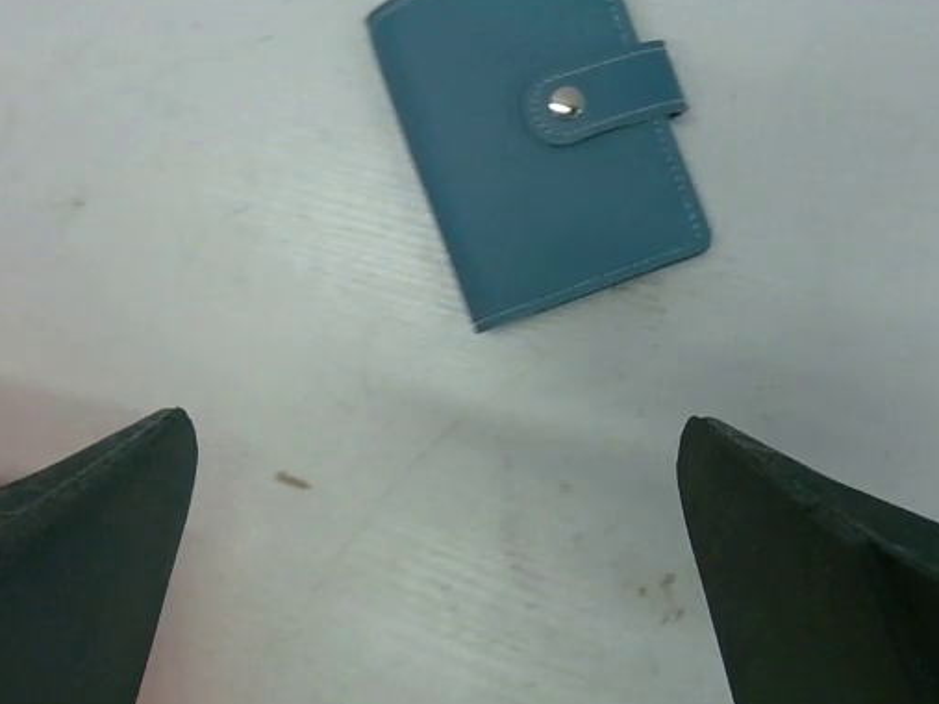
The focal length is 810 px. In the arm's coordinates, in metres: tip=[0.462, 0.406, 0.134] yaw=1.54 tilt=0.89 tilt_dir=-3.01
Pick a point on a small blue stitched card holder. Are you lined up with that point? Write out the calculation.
Small blue stitched card holder: pixel (534, 99)
Where the gripper would land if lowered straight down: (506, 389)
Offset right in the image: about 0.011 m
Offset up in the image: about 0.084 m
Image right, in the arm's axes = (cos(yaw), sin(yaw)) = (cos(1.54), sin(1.54)) = (0.031, 1.000)
Image up, in the arm's axes = (-sin(yaw), cos(yaw)) = (-1.000, 0.031)
Move = offset right * image right + offset up * image up = 0.011 * (0.031, 1.000) + 0.084 * (-1.000, 0.031) = (-0.084, 0.014) m
New position = tip + move = (0.462, 0.406) + (-0.084, 0.014) = (0.378, 0.420) m
Distance to move = sqrt((-0.084)^2 + 0.014^2) = 0.085 m
Lined up (within 0.02 m)? 0.085 >= 0.02, so no
